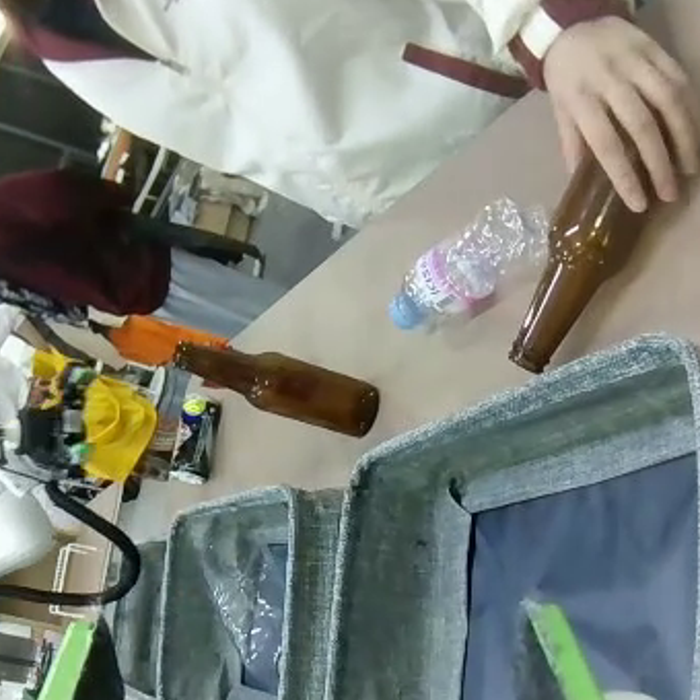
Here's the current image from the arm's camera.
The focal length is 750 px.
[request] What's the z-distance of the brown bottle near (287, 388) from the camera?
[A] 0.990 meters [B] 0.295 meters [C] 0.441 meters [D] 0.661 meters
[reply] [D]
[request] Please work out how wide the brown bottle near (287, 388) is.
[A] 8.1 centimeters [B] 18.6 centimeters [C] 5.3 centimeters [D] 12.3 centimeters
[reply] [C]
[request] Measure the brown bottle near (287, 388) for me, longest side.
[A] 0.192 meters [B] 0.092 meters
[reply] [A]
